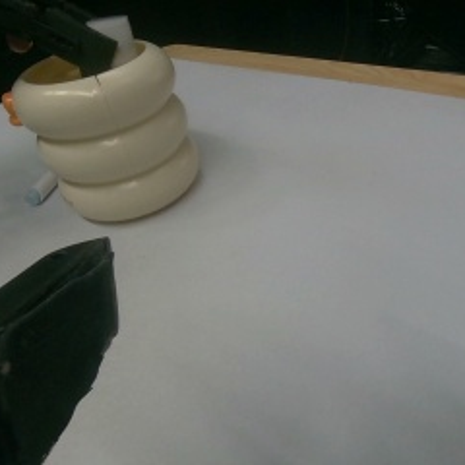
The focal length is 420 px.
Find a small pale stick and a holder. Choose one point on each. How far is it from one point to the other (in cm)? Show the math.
Small pale stick: pixel (43, 188), depth ~ 33.2 cm
Holder: pixel (111, 146), depth ~ 25.6 cm
Difference in the image plane ~ 8.6 cm
Depth difference = 33.2 - 25.6 = 7.6 cm
Straight-line distance = sqrt(difference in the image plane**2 + depth difference**2) = sqrt(8.6**2 + 7.6**2) = 11.5 cm
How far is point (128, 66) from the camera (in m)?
0.25
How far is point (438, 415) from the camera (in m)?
0.17
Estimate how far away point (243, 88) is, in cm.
45.4
